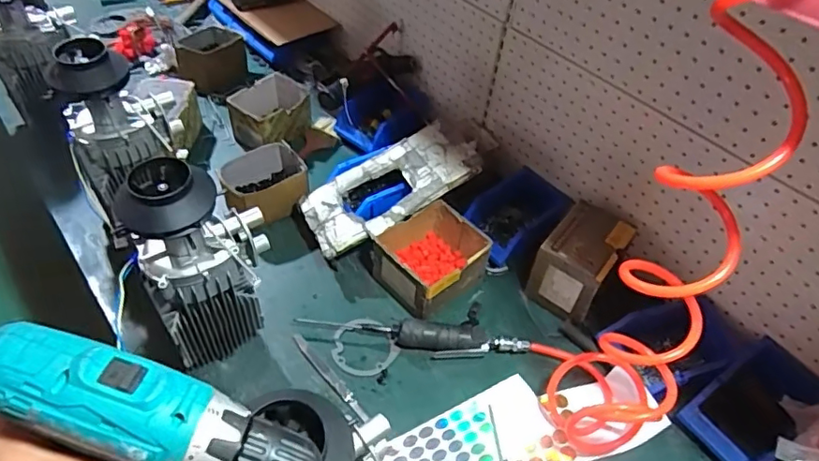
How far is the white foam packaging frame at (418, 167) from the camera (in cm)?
96.0
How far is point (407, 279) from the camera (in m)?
0.87
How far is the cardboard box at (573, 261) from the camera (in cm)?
91.7
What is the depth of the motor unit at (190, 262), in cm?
72.4
